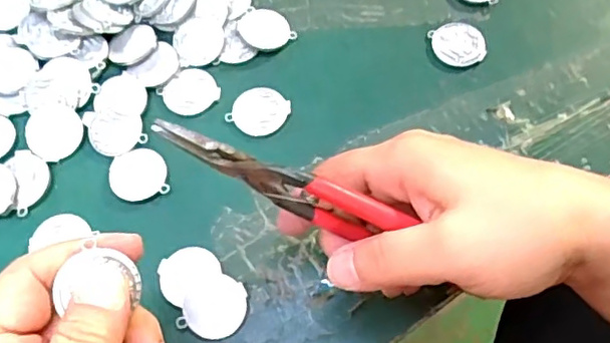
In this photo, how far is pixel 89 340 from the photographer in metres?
0.191

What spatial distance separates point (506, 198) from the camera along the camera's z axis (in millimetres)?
209

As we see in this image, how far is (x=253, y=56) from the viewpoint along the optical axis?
1.139 feet

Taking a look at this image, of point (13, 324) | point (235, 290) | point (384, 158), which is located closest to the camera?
point (13, 324)

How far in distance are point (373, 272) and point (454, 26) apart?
184 millimetres

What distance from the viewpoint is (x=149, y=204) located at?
312 millimetres

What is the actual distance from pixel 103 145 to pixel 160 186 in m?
0.040

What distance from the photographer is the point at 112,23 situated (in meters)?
0.346

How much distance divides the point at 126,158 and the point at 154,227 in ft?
0.134

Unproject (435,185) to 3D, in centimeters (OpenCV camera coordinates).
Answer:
(4.8, 0.5, 22.2)

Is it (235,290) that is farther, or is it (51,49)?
(51,49)

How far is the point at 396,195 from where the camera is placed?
0.238 metres

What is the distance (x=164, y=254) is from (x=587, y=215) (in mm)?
193

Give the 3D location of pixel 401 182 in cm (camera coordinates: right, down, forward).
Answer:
(3.8, 0.4, 23.4)

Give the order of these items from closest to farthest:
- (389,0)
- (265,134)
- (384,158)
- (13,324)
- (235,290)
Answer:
(13,324)
(384,158)
(235,290)
(265,134)
(389,0)

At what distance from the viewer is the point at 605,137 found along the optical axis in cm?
32.4

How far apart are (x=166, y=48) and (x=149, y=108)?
0.126 feet

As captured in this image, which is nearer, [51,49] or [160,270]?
[160,270]

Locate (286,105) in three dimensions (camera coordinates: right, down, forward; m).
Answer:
(-0.010, -0.036, 0.331)

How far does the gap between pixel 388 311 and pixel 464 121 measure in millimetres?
113

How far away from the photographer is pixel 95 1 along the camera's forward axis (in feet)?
1.142

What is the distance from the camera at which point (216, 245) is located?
0.992 ft

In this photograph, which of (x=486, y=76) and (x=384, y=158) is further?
(x=486, y=76)
